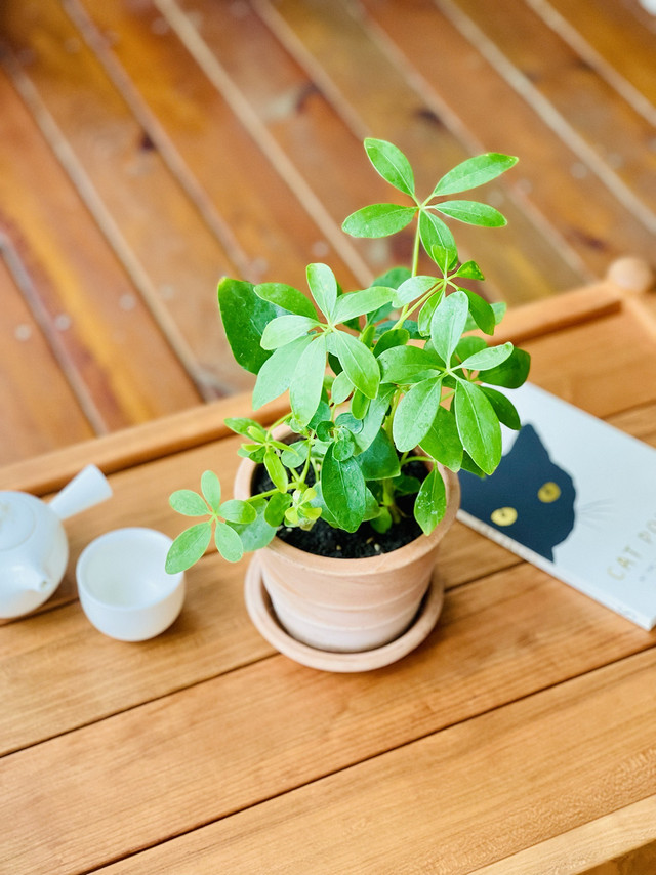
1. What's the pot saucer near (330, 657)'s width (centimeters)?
11.7cm
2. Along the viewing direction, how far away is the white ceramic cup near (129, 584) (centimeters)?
100.2cm
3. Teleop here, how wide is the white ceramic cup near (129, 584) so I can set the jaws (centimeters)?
7.1cm
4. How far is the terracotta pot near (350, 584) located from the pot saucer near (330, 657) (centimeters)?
9.1cm
